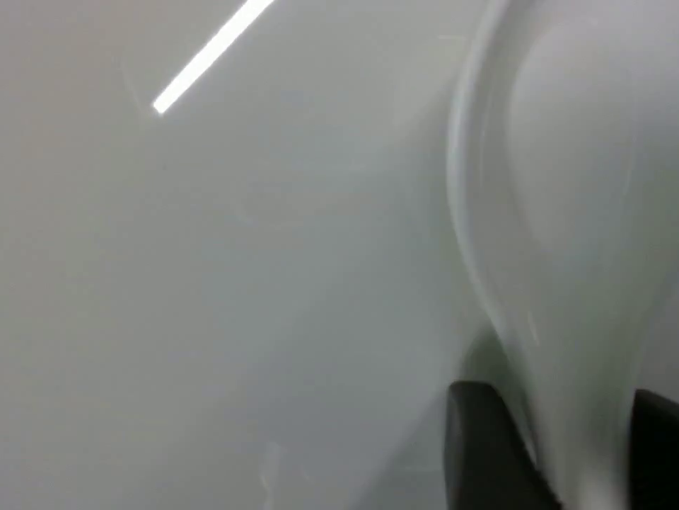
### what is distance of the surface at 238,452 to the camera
13cm

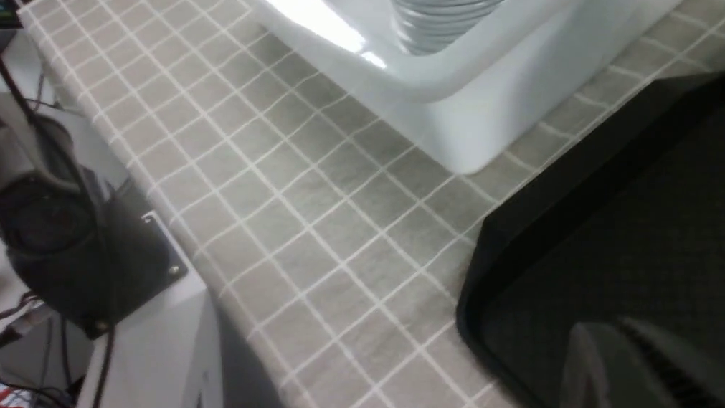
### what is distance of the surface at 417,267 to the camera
47cm

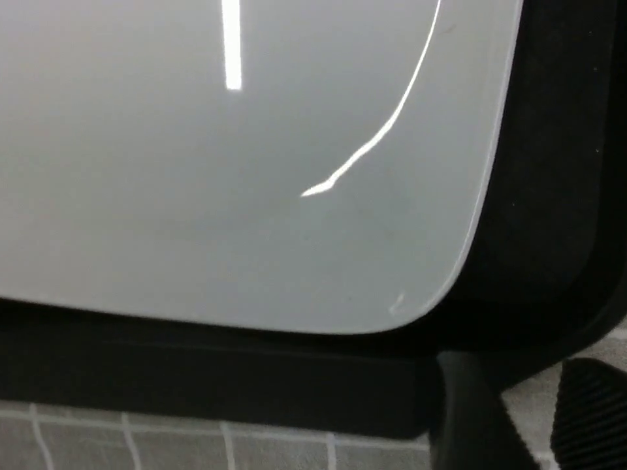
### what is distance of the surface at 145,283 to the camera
20cm

